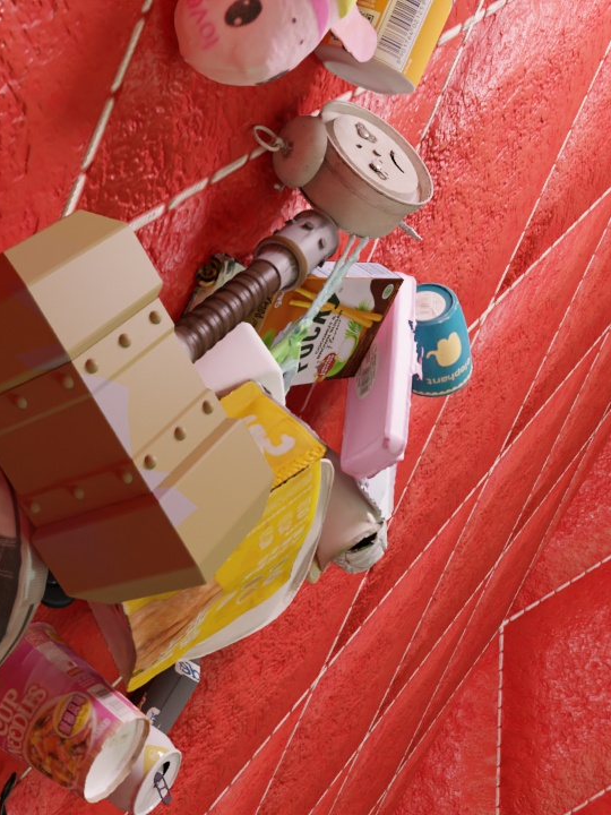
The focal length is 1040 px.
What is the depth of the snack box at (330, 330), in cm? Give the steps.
Edges: (358, 262), (295, 383)
Actual span ~ 11.3 cm
Span in pixels = sqrt((358 - 295)**2 + (383 - 262)**2) = 136 px
Distance from the camera = focal length * actual span / span in pixels = 1040 * 11.3 / 136 = 86.4 cm
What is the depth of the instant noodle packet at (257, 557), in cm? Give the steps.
Edges: (300, 419), (130, 691)
Actual span ~ 22.5 cm
Span in pixels = sqrt((300 - 130)**2 + (691 - 419)**2) = 321 px
Distance from the camera = focal length * actual span / span in pixels = 1040 * 22.5 / 321 = 72.9 cm
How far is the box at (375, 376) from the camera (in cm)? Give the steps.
Edges: (395, 273), (383, 519)
Actual span ~ 22.9 cm
Span in pixels = sqrt((395 - 383)**2 + (519 - 273)**2) = 246 px
Distance from the camera = focal length * actual span / span in pixels = 1040 * 22.9 / 246 = 96.8 cm
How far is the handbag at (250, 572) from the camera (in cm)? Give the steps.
Edges: (328, 459), (191, 660)
Actual span ~ 20.2 cm
Span in pixels = sqrt((328 - 191)**2 + (660 - 459)**2) = 243 px
Distance from the camera = focal length * actual span / span in pixels = 1040 * 20.2 / 243 = 86.5 cm
